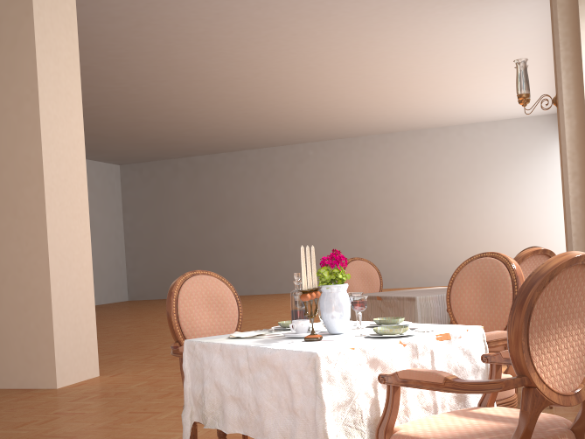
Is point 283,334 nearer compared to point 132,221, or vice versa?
point 283,334

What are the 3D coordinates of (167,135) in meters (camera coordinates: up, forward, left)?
(1.96, 18.19, 2.94)

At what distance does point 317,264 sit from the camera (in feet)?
68.2

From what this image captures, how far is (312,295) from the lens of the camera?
2589 millimetres

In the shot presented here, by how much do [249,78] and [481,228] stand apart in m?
8.81

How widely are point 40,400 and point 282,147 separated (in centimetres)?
1589

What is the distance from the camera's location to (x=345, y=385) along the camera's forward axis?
2.33 meters

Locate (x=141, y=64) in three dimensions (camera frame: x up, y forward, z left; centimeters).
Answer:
(233, 1164, 227)

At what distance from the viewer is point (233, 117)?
16515 mm

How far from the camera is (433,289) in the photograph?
5377 millimetres

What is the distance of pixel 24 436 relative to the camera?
4454 mm

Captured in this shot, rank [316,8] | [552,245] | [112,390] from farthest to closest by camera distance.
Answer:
1. [552,245]
2. [316,8]
3. [112,390]

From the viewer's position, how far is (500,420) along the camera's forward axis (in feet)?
7.72

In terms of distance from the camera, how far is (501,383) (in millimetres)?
2016

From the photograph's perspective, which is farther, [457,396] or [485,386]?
[457,396]

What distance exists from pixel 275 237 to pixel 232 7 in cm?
1215

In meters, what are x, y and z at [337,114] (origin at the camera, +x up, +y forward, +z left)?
(2.28, 17.04, -0.97)

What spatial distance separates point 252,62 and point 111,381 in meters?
6.82

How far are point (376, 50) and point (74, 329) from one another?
7.13m

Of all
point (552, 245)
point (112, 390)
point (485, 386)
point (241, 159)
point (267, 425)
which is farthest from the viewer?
point (241, 159)

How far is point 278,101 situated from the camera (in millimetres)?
15146

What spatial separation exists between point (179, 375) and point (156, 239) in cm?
1592

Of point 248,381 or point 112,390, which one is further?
point 112,390
